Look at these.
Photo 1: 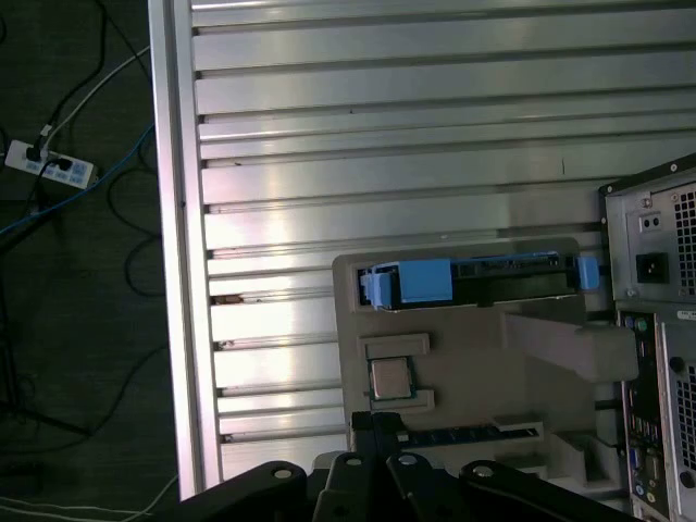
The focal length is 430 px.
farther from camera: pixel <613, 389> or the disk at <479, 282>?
pixel <613, 389>
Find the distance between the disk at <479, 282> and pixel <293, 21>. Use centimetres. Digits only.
30.4
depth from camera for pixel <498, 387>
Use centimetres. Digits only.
37.1
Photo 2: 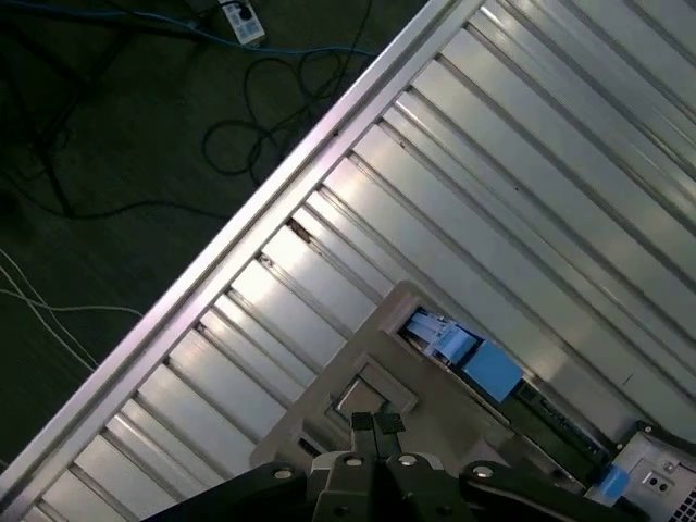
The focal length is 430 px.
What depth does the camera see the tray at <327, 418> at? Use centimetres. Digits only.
35.6
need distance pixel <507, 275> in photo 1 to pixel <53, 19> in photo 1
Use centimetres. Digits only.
154.7
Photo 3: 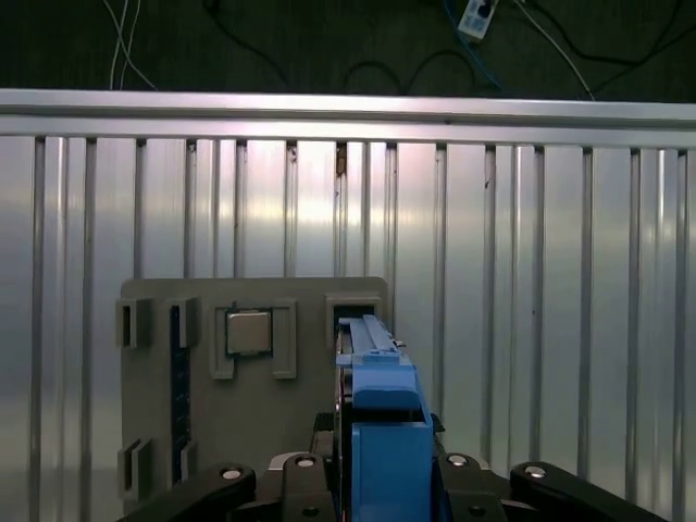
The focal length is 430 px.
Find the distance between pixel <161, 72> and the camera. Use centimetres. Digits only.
117.7
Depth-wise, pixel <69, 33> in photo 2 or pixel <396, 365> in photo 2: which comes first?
pixel <396, 365> in photo 2
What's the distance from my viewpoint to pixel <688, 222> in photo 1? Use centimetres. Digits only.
31.2
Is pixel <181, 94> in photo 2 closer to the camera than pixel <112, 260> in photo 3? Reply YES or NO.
NO
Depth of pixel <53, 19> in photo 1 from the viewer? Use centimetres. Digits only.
123.3
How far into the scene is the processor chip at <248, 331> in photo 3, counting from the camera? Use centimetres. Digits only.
32.6
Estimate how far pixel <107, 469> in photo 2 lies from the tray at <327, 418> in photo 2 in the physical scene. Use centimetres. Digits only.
19.6
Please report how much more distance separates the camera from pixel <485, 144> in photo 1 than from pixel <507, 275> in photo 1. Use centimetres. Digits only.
16.2
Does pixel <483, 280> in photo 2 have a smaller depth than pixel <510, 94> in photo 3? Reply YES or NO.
YES
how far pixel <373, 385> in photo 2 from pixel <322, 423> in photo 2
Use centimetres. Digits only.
5.5
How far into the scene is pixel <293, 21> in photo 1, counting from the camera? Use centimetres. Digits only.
38.6
